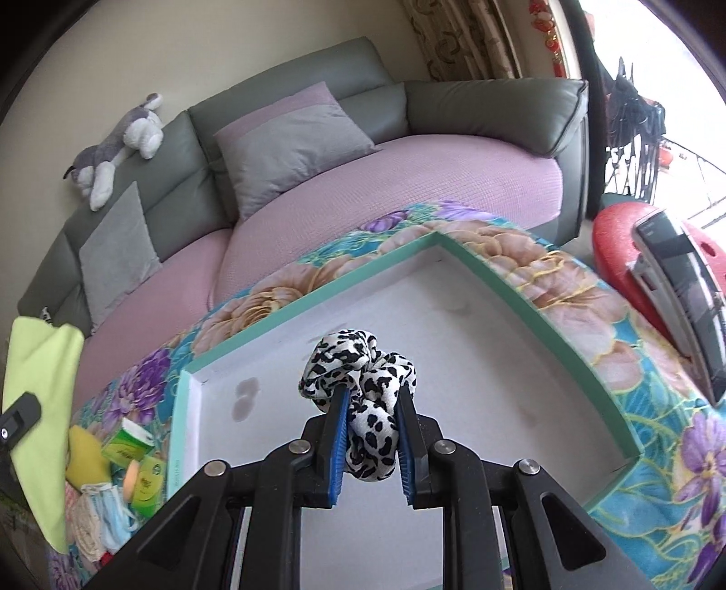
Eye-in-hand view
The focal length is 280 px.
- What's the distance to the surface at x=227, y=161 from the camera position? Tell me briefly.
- About 65.3 centimeters from the camera.
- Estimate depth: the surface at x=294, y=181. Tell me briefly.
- Maybe 63.7 centimeters.
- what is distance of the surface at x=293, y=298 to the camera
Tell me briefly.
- 30.9 centimeters from the camera.
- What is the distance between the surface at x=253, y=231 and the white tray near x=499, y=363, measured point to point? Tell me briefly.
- It's about 54.6 centimeters.
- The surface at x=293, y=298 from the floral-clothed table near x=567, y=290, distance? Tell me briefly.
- About 27.4 centimeters, straight-line.
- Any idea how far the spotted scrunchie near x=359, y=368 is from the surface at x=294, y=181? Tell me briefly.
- About 67.0 centimeters, straight-line.
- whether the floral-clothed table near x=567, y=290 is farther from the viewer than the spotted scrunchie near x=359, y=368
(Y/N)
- Y
